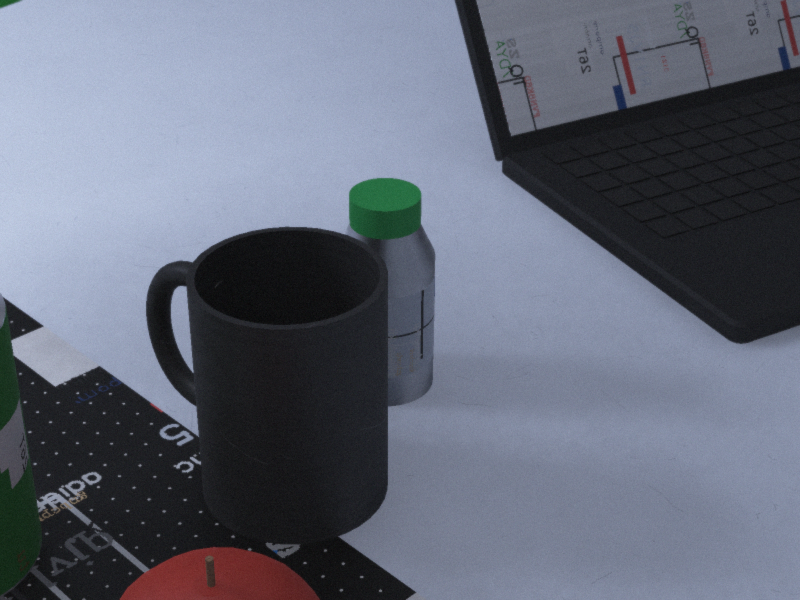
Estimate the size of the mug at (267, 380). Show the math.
Actual size ≈ 12.0 cm
Edge pixels: (267, 228), (267, 542)
Apparent size = 542 - 228 = 314 px
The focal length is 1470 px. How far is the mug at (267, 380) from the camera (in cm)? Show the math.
Depth = focal length * actual size / apparent size = 1470 * 12.0 / 314 = 56.2 cm
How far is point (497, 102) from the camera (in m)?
0.822
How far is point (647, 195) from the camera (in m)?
0.779
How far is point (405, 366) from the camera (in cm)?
62.9
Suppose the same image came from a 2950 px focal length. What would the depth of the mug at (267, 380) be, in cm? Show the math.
Depth = focal length * actual size / apparent size = 2950 * 12.0 / 314 = 112.7 cm
